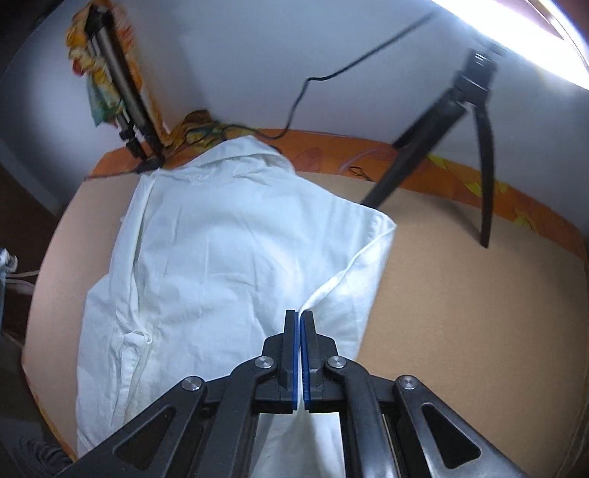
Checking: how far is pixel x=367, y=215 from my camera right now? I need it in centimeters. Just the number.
20.3

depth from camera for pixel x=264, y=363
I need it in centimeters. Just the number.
7.4

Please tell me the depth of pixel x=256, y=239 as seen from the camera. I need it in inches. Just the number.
8.1

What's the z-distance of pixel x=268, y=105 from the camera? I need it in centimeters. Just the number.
28.6

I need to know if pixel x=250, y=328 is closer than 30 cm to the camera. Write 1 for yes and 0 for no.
1

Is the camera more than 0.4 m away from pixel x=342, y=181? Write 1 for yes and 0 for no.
0

